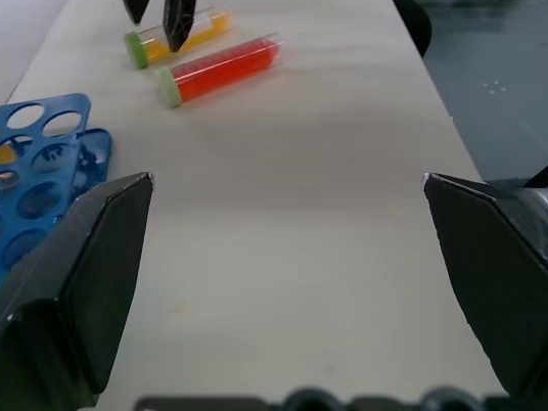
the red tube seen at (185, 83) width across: 1.1 inches.
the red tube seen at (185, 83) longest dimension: 4.3 inches.
